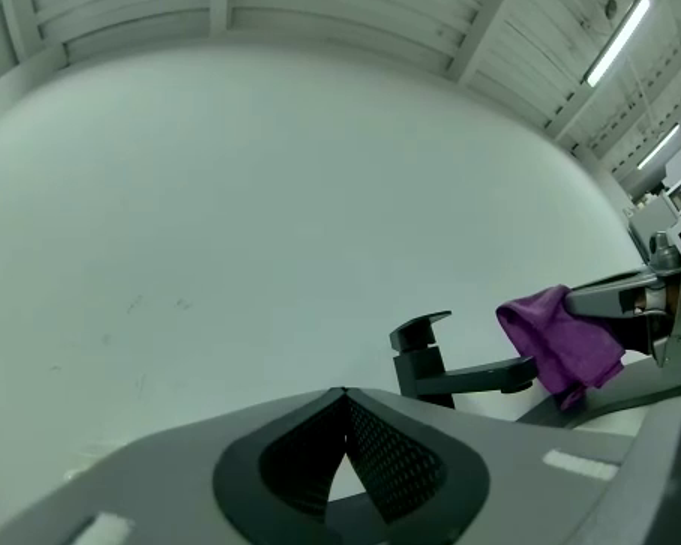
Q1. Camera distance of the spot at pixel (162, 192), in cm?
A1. 32.5

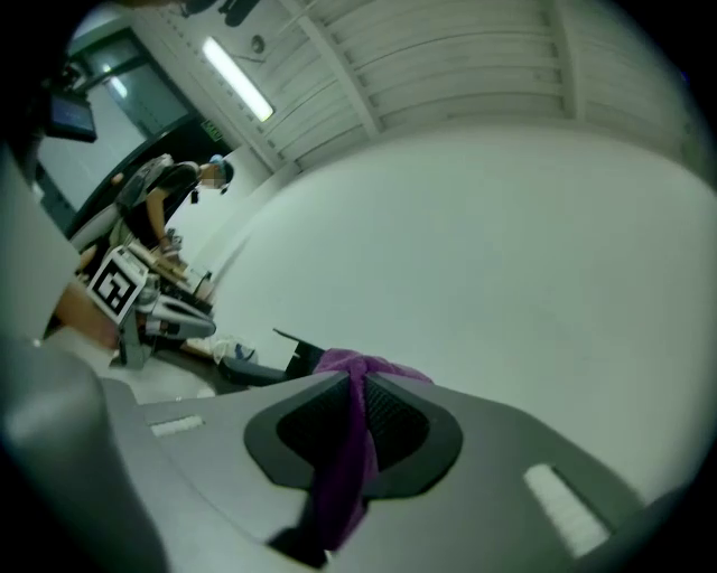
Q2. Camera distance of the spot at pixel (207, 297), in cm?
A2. 82.7

